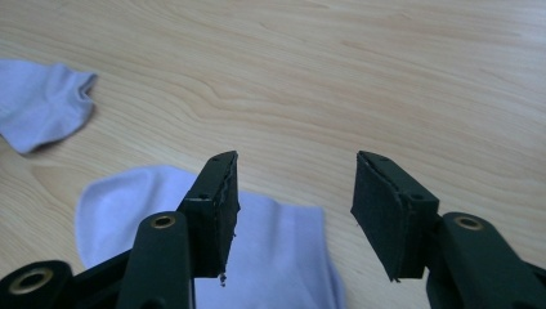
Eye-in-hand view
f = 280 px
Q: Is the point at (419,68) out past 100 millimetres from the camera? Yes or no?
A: yes
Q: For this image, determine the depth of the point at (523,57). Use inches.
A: Maybe 9.0 inches.
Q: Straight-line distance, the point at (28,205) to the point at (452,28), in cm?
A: Somewhere around 37.9 centimetres.
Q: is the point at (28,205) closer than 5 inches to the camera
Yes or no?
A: no
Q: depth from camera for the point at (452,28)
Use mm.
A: The camera is 257 millimetres from the point at (452,28).
